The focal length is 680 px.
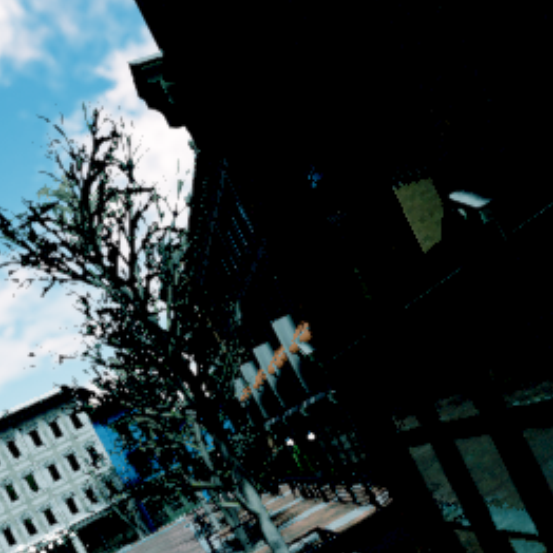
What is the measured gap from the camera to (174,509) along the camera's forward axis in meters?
54.0

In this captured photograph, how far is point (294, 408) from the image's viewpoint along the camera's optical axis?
3099 cm

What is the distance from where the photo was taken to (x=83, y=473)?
54076 millimetres

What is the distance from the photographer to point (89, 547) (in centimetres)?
5252

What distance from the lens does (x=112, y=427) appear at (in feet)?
181

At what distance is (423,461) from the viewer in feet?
27.1

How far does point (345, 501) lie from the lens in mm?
20930

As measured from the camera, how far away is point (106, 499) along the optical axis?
176 feet

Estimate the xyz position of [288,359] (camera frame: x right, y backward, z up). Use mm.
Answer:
(462, -24990, -3296)

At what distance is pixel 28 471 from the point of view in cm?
5360

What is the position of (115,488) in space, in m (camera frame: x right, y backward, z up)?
(-13.06, -54.25, -17.60)
